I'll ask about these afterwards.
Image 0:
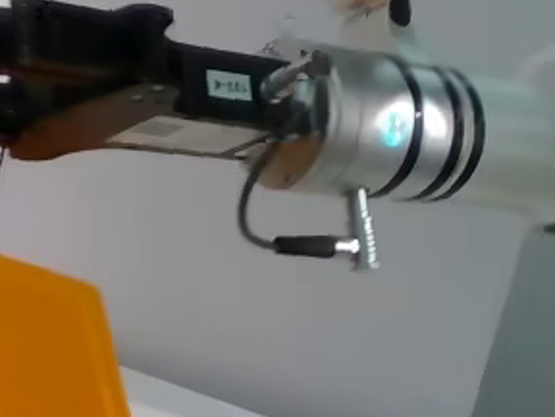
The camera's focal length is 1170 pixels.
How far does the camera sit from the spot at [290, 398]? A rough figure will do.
Around 34 inches.

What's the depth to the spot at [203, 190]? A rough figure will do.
Around 35 inches.

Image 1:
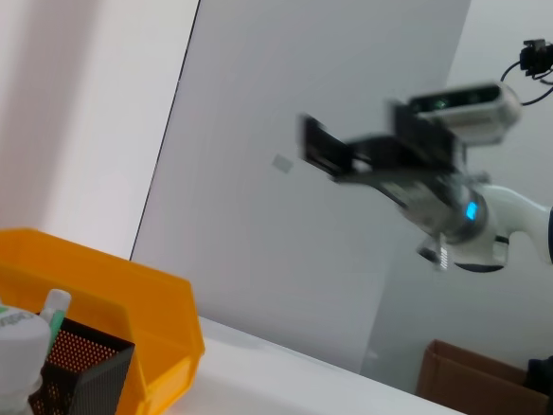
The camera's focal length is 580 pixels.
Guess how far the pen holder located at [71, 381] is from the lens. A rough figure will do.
Around 13 inches.

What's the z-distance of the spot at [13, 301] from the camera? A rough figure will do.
Around 18 inches.

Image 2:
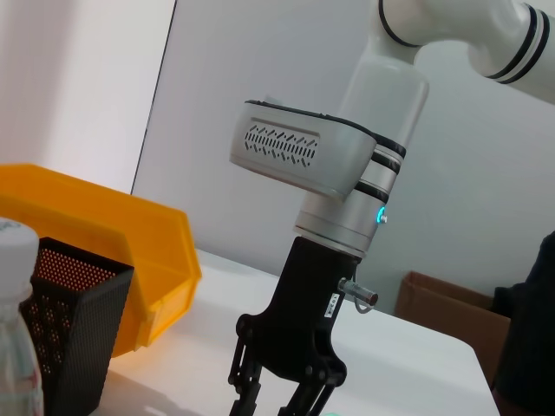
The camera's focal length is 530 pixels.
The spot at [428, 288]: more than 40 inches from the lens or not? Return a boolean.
True

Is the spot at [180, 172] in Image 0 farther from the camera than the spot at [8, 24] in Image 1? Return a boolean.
True

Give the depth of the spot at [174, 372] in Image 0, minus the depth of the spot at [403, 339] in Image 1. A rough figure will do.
-70 inches.

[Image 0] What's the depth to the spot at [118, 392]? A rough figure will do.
Around 21 inches.

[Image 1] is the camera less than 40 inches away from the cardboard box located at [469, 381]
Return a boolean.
False

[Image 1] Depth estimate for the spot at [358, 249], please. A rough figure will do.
Around 34 inches.

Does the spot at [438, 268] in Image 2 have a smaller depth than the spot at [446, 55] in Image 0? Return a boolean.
False

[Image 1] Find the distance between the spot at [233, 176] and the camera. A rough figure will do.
Around 36 inches.

